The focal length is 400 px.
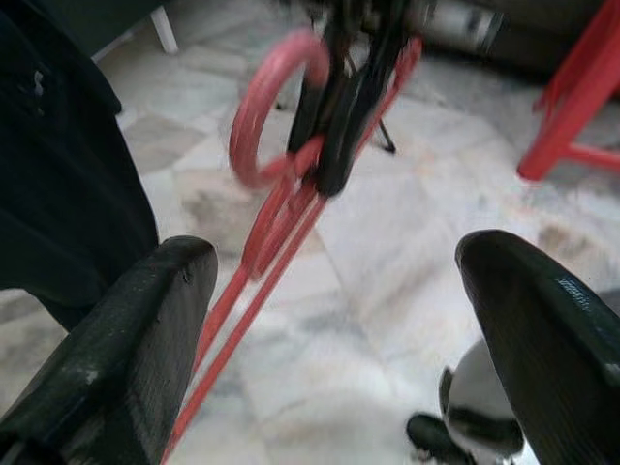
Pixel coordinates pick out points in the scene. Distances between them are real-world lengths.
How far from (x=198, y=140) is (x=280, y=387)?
0.78 meters

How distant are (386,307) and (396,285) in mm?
62

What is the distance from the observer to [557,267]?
0.08 m

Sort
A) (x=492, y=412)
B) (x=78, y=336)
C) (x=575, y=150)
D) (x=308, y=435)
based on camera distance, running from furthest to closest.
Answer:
1. (x=575, y=150)
2. (x=308, y=435)
3. (x=492, y=412)
4. (x=78, y=336)

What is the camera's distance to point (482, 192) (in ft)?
3.42

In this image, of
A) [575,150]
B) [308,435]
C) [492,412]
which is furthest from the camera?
[575,150]

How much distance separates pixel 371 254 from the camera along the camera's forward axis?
3.140 ft

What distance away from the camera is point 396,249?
96.0cm

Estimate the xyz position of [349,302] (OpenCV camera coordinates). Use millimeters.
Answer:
(80, 160, 891)

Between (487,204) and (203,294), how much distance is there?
3.425 feet

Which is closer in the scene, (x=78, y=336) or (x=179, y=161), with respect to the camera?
(x=78, y=336)

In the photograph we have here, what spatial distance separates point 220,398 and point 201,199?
532 millimetres

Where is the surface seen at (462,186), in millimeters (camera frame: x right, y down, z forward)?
(401, -124, 1055)

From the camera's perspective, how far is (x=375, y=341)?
840 millimetres

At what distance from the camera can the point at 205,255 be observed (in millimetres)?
94

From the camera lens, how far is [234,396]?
0.80 meters

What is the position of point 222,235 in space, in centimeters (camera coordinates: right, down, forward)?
(-23.7, 0.9, 101.3)

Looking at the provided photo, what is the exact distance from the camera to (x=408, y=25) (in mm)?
184

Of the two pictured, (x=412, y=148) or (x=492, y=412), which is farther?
(x=412, y=148)

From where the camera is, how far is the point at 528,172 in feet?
3.45

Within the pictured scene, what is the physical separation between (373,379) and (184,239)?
0.78m

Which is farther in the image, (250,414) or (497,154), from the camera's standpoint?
(497,154)

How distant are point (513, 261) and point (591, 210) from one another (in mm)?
1141
